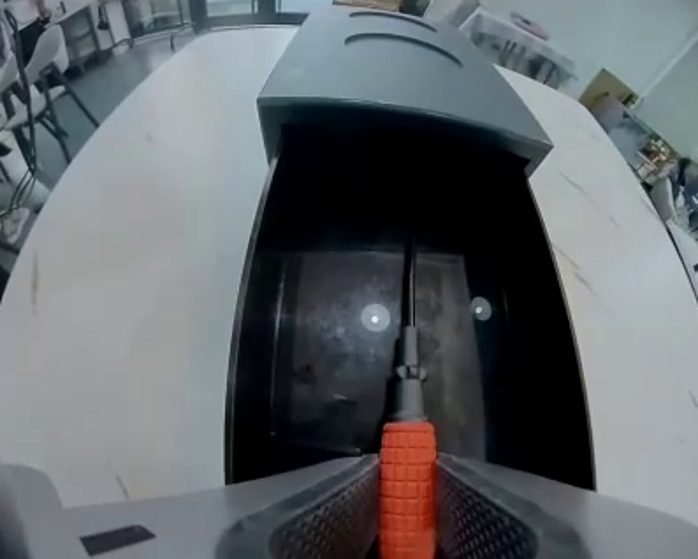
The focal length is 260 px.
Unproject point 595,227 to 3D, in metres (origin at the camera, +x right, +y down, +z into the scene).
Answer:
(0.248, -0.065, 0.202)

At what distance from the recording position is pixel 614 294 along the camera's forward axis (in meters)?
0.166

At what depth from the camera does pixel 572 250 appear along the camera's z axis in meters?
0.187

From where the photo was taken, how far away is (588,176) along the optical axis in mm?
244

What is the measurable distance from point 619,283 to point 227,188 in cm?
35.5

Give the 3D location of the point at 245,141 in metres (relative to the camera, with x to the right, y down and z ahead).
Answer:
(-0.096, -0.125, 0.233)

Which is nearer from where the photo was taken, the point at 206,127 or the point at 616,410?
the point at 616,410

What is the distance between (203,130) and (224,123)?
2.1cm

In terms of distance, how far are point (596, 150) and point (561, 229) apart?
254mm

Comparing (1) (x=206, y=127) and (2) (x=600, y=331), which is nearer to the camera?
(2) (x=600, y=331)

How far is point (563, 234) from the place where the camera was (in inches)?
7.66

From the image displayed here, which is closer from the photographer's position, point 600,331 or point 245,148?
point 600,331

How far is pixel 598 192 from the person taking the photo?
23.2 centimetres

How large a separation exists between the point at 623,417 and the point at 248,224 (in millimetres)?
323

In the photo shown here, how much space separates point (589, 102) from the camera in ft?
6.906

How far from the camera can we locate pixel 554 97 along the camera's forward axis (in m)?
0.354

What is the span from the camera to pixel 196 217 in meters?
0.194
